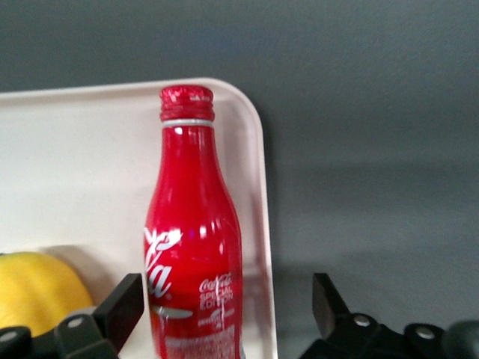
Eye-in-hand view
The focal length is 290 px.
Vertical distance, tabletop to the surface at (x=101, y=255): 0 in
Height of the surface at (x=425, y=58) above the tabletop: 0 in
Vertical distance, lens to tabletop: 7 in
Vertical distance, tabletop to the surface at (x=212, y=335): 2 in
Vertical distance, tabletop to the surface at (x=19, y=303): 2 in
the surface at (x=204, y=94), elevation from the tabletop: 2 in
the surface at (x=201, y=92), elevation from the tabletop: 2 in
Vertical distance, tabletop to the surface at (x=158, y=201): 2 in
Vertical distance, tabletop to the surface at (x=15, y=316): 2 in
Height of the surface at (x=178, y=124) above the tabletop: 2 in
